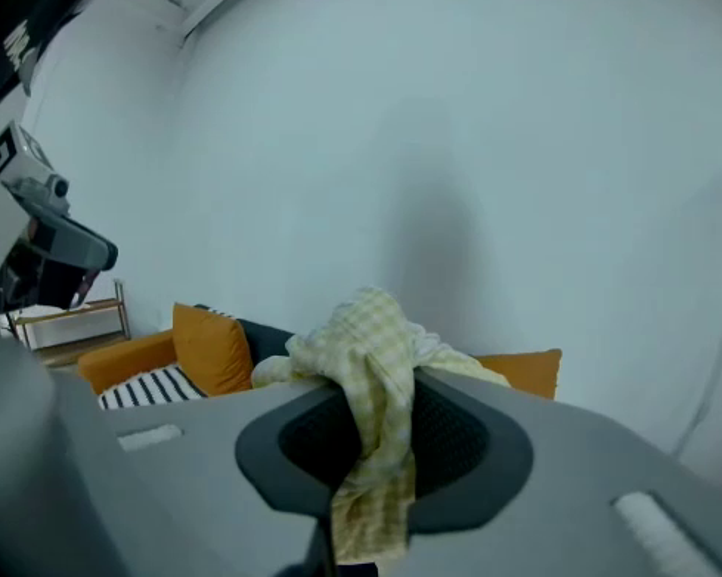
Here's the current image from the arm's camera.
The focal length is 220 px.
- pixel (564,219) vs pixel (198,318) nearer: Pixel (564,219).
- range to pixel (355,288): 66 cm.
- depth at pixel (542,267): 42 cm.
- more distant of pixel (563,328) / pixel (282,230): Pixel (282,230).
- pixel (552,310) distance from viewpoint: 42 cm.
